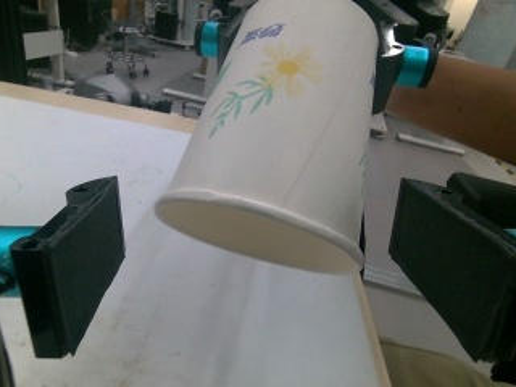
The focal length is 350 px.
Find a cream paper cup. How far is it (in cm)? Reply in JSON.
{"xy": [262, 197], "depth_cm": 8.5}
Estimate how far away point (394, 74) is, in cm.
13.0
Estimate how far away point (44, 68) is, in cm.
261.5
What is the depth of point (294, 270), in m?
0.28
